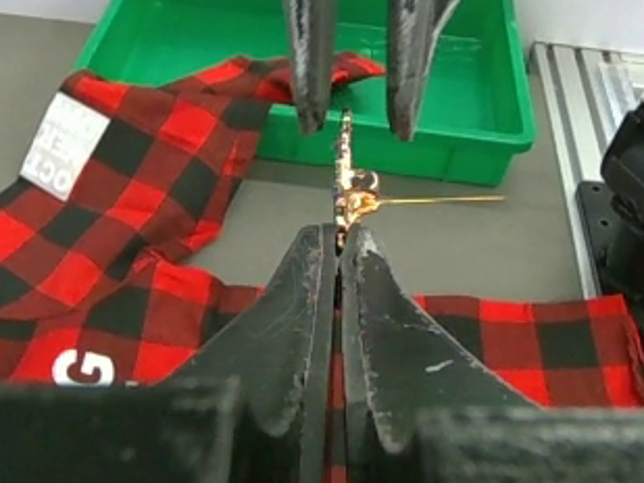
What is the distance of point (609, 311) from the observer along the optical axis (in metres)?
0.583

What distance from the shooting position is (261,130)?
621 mm

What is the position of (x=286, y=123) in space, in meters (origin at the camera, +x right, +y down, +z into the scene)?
(-0.028, -0.093, 0.638)

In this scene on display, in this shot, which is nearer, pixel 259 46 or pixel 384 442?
pixel 384 442

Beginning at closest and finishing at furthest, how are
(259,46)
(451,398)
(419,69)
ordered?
1. (451,398)
2. (419,69)
3. (259,46)

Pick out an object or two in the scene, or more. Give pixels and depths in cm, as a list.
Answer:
- brooch (357, 190): 15.0 cm

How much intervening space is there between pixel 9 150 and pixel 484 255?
0.389 metres

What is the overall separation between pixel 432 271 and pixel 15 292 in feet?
0.965

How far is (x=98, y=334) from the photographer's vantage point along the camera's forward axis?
527mm

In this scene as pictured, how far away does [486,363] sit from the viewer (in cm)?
55.3

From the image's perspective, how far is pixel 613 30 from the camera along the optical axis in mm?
818

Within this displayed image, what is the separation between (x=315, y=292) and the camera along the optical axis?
0.361 ft

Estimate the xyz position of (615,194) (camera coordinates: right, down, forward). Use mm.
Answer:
(200, -32, 549)

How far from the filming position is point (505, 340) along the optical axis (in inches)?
22.39

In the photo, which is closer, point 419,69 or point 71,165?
point 419,69

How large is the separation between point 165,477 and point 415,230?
61.1 centimetres

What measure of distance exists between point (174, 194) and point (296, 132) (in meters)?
0.113

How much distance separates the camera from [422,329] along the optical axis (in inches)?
3.80
